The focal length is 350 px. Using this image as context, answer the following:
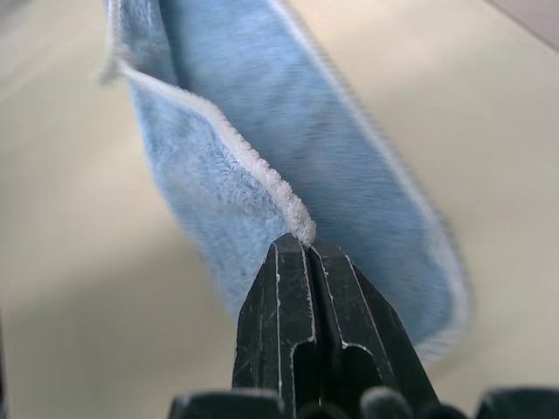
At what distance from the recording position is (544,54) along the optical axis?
20.6 cm

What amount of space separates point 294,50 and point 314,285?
214 mm

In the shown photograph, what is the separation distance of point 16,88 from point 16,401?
259 millimetres

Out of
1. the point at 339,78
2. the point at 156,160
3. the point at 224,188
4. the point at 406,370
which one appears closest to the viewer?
the point at 406,370

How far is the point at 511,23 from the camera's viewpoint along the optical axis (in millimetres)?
220

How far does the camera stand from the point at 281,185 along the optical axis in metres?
0.103

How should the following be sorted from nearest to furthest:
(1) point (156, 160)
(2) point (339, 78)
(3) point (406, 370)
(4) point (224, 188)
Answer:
(3) point (406, 370) < (4) point (224, 188) < (1) point (156, 160) < (2) point (339, 78)

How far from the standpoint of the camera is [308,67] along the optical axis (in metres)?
0.235

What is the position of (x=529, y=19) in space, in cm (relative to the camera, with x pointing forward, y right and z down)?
(21.9, 16.3, -12.1)

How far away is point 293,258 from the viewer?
2.99 inches

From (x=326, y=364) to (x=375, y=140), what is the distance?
0.163m

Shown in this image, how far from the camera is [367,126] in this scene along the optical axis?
8.13 inches

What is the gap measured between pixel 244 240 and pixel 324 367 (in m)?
0.070

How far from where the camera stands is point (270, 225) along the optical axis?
0.117 meters

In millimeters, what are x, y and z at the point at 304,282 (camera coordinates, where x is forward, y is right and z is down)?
(69, 6, 15)

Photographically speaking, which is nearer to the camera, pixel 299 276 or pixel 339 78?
pixel 299 276

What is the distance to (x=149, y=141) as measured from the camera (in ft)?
0.577

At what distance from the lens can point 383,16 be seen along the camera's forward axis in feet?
0.790

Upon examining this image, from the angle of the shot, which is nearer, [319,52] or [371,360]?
[371,360]

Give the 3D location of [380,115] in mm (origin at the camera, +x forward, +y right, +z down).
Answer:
(209, 64, -57)

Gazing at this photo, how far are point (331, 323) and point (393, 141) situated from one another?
16.0cm

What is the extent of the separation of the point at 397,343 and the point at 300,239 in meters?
0.036
